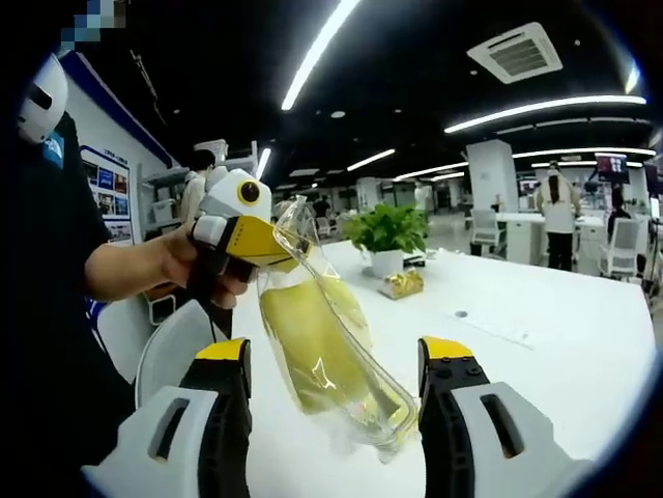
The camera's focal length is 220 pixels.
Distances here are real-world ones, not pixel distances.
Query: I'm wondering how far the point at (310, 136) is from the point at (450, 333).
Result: 4.12 metres
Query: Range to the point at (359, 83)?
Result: 2.26 metres
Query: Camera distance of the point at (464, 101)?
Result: 2.41 metres
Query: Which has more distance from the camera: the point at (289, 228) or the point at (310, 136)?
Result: The point at (310, 136)
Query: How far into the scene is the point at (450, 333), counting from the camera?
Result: 0.45 metres
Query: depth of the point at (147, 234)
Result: 2.07 metres
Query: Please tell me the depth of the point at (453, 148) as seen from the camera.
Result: 4.63 metres
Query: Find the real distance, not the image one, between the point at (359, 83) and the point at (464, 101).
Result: 1.71 metres
